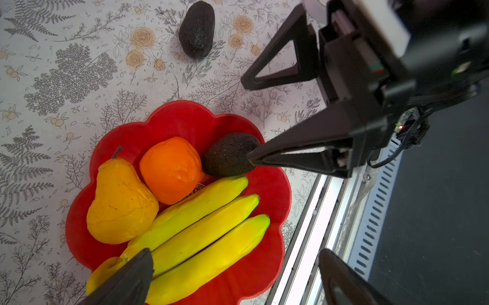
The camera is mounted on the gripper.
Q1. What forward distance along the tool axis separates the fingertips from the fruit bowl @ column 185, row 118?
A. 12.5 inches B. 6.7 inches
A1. B

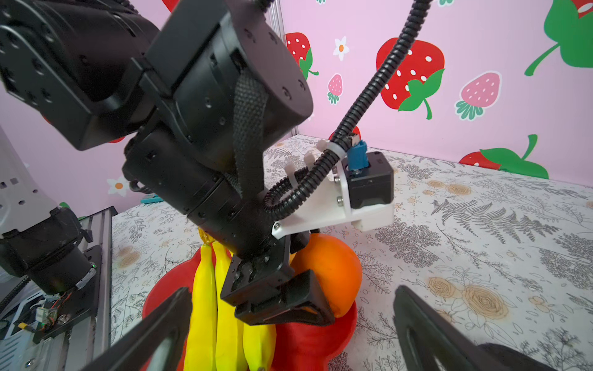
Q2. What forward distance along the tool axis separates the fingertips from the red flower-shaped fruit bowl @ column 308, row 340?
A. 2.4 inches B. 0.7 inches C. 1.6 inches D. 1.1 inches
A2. A

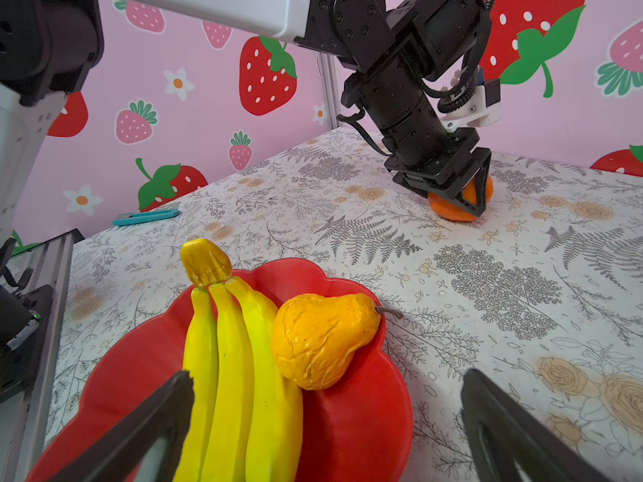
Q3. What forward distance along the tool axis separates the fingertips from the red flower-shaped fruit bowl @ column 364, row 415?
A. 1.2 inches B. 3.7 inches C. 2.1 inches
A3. C

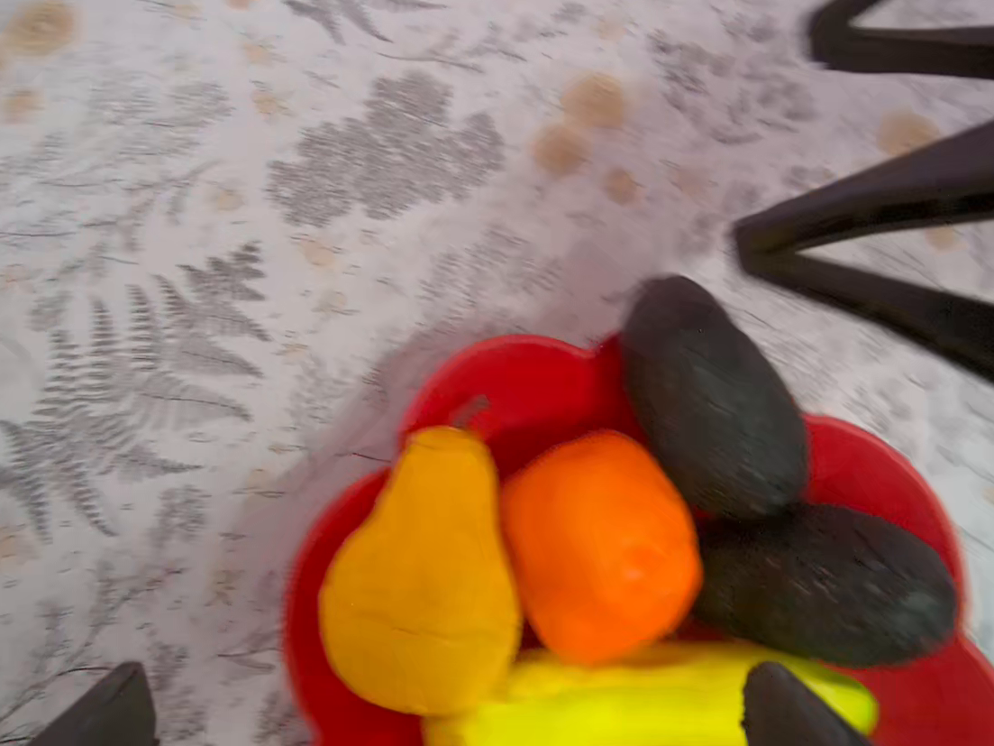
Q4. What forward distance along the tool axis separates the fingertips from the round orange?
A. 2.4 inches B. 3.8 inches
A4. B

